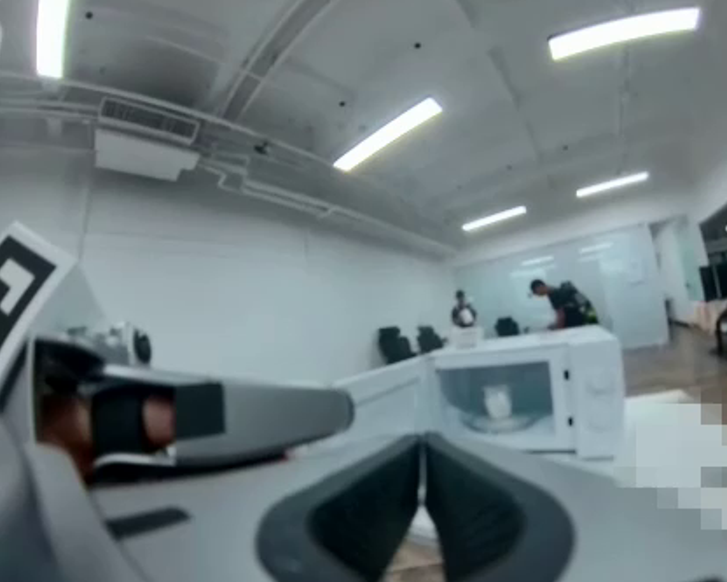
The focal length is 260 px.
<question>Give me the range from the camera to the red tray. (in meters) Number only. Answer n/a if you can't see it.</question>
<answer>n/a</answer>
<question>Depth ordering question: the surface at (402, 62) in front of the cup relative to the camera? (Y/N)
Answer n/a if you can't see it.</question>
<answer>N.</answer>
